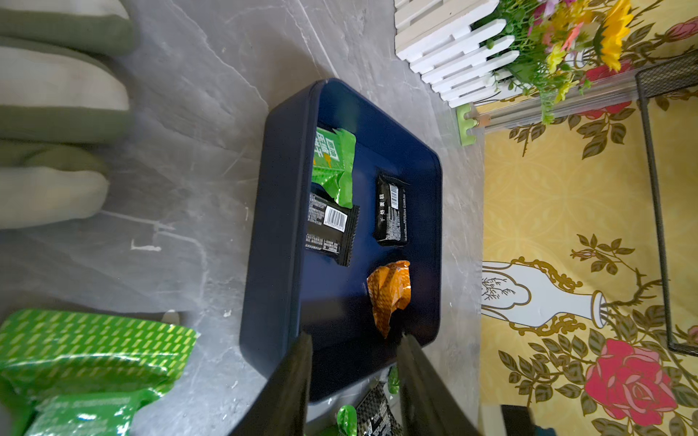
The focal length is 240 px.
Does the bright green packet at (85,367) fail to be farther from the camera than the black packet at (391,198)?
yes
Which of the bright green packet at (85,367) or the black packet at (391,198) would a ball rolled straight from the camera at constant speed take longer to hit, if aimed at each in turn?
the black packet
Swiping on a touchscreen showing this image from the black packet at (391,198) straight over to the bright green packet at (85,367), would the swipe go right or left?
left
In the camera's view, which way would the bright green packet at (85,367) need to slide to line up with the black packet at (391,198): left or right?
right
